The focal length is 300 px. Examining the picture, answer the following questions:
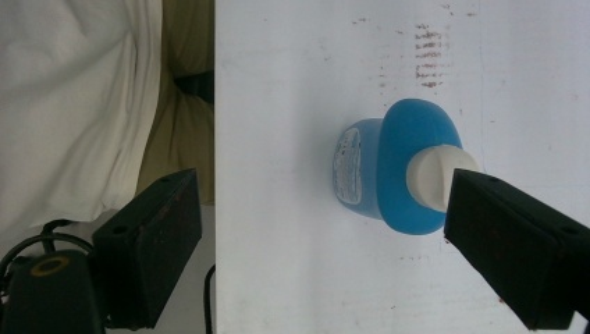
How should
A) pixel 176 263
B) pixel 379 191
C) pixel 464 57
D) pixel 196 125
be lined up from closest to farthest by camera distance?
pixel 176 263 < pixel 379 191 < pixel 464 57 < pixel 196 125

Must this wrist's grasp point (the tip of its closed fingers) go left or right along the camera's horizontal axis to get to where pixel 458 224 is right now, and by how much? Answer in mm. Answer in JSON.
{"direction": "right", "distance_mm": 43}

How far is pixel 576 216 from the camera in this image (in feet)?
1.14

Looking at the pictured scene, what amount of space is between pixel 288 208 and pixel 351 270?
99mm

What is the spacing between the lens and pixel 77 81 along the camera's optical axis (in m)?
0.30

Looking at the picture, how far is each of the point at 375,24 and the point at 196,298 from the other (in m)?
0.98

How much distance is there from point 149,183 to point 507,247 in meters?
0.41

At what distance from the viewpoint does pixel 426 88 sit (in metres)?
0.34

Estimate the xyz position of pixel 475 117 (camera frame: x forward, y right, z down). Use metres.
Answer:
(0.343, 0.206, -0.056)

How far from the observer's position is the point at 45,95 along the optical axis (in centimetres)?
28.4

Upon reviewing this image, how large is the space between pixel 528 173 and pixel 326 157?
23.5cm

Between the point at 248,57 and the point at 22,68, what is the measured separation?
204mm

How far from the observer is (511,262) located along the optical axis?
0.07 metres

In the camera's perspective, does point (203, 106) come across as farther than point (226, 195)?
Yes

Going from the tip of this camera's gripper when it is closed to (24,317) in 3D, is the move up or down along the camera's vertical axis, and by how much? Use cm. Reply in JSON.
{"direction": "down", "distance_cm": 1.8}

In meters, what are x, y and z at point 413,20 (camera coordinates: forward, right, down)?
(0.339, 0.135, -0.165)

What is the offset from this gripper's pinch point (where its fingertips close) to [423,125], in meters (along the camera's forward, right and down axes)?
(0.058, 0.064, -0.029)

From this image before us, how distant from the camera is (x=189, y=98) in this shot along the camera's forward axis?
458mm

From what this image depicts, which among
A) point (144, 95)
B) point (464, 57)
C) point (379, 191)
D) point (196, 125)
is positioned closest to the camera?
point (379, 191)

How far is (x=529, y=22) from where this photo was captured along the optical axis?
0.35m

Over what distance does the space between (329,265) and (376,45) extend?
25.1cm

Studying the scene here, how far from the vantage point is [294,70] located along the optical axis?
13.16 inches

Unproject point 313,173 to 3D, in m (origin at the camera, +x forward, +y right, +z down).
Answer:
(0.335, 0.021, 0.008)

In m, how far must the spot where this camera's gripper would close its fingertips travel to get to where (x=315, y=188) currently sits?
0.22

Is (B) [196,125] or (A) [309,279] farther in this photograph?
(B) [196,125]

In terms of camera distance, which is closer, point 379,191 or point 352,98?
point 379,191

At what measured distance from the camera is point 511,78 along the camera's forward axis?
34.5 cm
